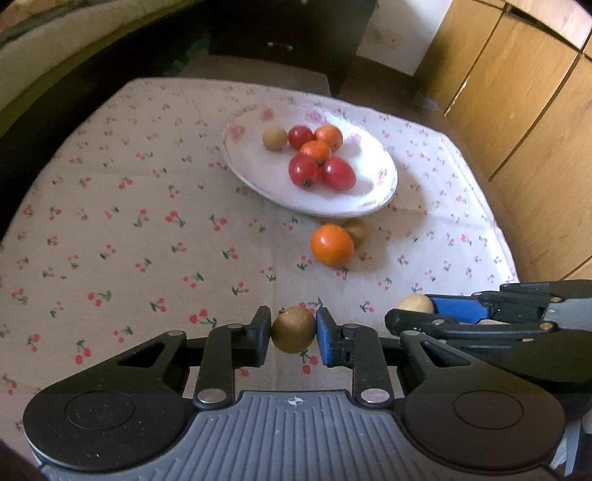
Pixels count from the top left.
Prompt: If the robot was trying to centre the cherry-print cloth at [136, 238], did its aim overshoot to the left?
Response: no

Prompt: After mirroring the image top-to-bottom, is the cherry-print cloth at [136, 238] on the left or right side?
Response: left

